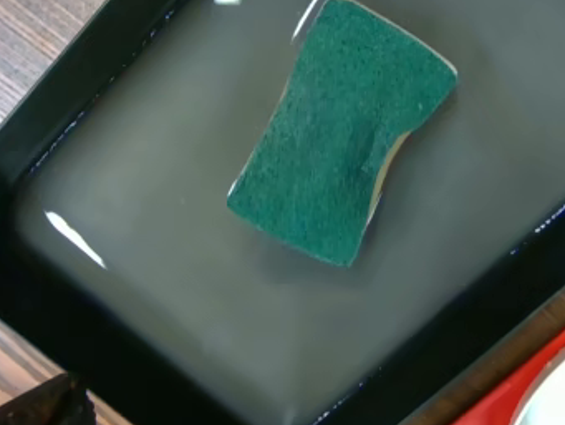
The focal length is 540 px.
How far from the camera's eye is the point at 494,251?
23.1 cm

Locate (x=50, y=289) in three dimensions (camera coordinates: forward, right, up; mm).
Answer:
(252, -100, -34)

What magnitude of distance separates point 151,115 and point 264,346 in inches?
4.52

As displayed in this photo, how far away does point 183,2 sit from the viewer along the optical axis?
0.22 metres

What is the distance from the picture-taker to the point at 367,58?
0.19 metres

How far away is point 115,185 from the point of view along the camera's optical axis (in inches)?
9.62

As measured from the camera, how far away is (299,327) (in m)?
0.25

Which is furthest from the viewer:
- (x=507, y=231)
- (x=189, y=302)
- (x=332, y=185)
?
(x=189, y=302)

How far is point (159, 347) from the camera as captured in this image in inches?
10.32

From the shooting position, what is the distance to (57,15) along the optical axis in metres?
0.23

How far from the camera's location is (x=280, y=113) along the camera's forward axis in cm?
20.1

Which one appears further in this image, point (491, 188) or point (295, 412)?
point (295, 412)

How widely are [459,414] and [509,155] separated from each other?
12.9 cm

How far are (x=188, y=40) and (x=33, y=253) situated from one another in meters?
0.12

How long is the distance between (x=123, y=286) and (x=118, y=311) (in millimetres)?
13

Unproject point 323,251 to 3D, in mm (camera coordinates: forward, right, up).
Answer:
(207, 16, -15)

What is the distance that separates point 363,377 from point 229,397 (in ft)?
0.21

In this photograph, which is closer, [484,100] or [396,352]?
[484,100]

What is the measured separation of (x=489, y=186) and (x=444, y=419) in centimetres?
11.8

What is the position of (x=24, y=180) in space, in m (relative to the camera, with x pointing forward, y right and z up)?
(0.247, -0.109, 0.014)

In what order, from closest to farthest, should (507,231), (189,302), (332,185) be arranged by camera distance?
(332,185) → (507,231) → (189,302)

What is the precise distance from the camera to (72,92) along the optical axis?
21.7 centimetres
